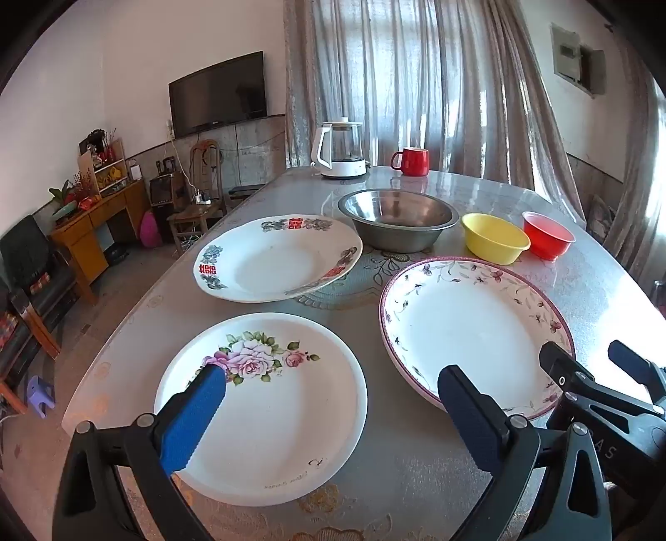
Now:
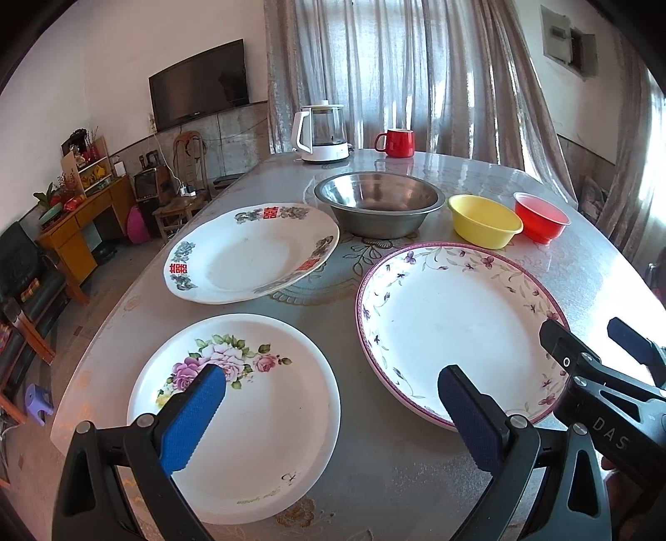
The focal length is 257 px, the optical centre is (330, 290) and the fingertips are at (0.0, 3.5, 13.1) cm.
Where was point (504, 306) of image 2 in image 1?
[511, 316]
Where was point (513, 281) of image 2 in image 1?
[519, 294]
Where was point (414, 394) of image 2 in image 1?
[431, 389]
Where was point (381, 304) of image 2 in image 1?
[400, 310]
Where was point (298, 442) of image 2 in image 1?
[324, 431]
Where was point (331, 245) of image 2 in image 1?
[355, 255]
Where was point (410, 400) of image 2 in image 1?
[432, 394]
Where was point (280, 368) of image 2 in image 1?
[308, 364]
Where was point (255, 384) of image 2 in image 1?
[283, 378]
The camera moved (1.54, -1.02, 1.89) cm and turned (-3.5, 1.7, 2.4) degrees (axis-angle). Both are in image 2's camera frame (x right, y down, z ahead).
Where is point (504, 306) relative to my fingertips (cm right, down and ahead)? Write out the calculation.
Same point in image 1: (511, 316)
Lens distortion: noticeable, but triangulation still works here
Without the rotation = (511, 316) rotated by (3.5, -1.7, -2.4) degrees = (500, 293)
Shift in y = 293 − 306 = -13 px
Pixels from centre = 293 − 290 = 3 px
Depth = (focal length × move down − pixels from centre × move ahead) / shift = (257 × (-1.02) − 3 × 1.89) / (-13) = (-262.14 − 5.67) / (-13) = -267.81 / (-13) = 20.6 cm
Right of the camera ≈ 16.7 cm
Down from the camera ≈ 1.6 cm
From the fingertips = (right, down, depth) − fingertips = (16.7, 1.6, 20.6) − (0.0, 3.5, 13.1) = (16.7, -1.9, 7.5) cm
Would the fingertips close on that exact spot? no
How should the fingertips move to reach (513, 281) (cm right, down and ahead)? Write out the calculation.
Same point in image 1: (519, 294)
Lens distortion: noticeable, but triangulation still works here
Without the rotation = (519, 294) rotated by (3.5, -1.7, -2.4) degrees = (508, 271)
Shift in y = 271 − 281 = -10 px
Pixels from centre = 271 − 290 = -19 px
Depth = (focal length × move down − pixels from centre × move ahead) / shift = (257 × (-1.02) − (-19) × 1.89) / (-10) = (-262.14 − (-35.91)) / (-10) = -226.23 / (-10) = 22.6 cm
Right of the camera ≈ 19.7 cm
Down from the camera ≈ -0.9 cm
From the fingertips = (right, down, depth) − fingertips = (19.7, -0.9, 22.6) − (0.0, 3.5, 13.1) = (19.7, -4.4, 9.5) cm
Would the fingertips close on that exact spot? no
